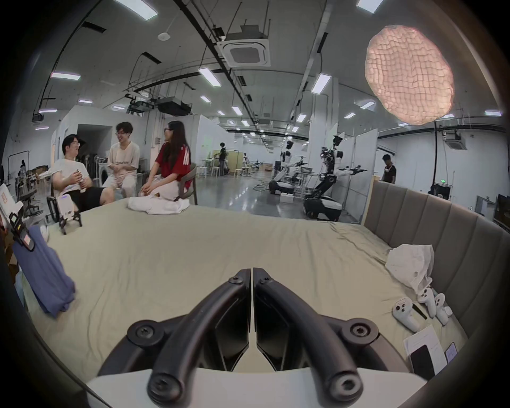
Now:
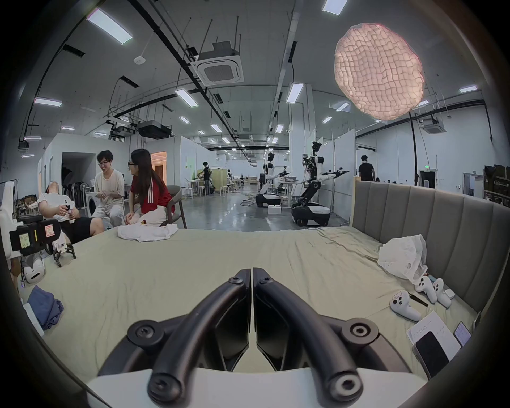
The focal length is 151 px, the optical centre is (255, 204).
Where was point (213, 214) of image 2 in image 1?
[224, 196]
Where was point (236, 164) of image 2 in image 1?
[253, 149]
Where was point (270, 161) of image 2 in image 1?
[288, 149]
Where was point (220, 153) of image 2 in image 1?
[238, 135]
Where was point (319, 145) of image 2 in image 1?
[340, 139]
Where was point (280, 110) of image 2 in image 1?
[304, 100]
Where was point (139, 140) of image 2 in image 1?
[158, 115]
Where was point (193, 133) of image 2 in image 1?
[212, 113]
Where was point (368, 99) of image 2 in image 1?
[396, 100]
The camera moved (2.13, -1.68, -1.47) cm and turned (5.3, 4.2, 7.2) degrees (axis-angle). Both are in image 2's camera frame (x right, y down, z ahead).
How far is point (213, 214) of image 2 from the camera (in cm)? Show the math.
Same point in image 1: (224, 196)
Lens distortion: small
Without the rotation = (224, 196) rotated by (-5.3, -4.2, -7.2) degrees = (212, 215)
Disparity in x = 212 - 213 = -1 px, too small to triangulate
Depth by eye ~ 353.6 cm
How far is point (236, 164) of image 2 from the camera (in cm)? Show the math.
Same point in image 1: (253, 149)
Lens distortion: small
Without the rotation = (253, 149) rotated by (-5.3, -4.2, -7.2) degrees = (236, 165)
Disparity in y = 165 - 164 = 1 px, too small to triangulate
Depth by eye ~ 712.0 cm
